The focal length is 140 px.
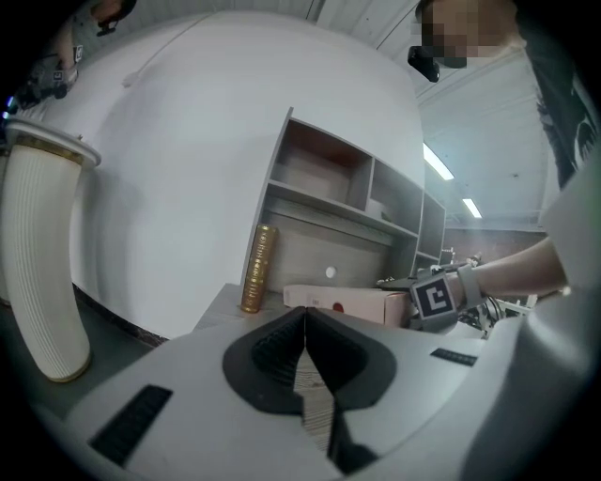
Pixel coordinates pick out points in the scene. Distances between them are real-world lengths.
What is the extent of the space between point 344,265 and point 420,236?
0.548 metres

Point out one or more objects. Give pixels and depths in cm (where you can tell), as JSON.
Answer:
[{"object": "pale pink flat box", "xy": [362, 303]}, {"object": "brown book", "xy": [255, 268], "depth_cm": 32.1}]

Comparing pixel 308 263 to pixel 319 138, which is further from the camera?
pixel 308 263

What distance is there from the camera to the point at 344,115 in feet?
1.734

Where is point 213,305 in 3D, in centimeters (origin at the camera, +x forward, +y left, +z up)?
(30.7, 22.4, -16.8)

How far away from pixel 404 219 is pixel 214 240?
0.789 meters

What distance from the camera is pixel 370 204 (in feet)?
1.875

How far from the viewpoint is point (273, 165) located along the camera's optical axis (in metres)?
0.354

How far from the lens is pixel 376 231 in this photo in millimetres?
574

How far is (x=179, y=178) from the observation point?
387mm

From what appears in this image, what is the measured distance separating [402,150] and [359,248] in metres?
0.644

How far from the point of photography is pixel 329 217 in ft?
1.683

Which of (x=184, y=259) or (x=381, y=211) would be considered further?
(x=381, y=211)

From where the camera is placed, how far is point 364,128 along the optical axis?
1.837 feet

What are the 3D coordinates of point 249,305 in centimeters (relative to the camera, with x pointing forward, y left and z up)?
(32.0, 13.0, -16.3)

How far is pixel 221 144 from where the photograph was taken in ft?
1.363

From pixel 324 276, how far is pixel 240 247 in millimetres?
328

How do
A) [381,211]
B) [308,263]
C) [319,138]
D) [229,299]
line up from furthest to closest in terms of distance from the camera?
[381,211]
[308,263]
[319,138]
[229,299]
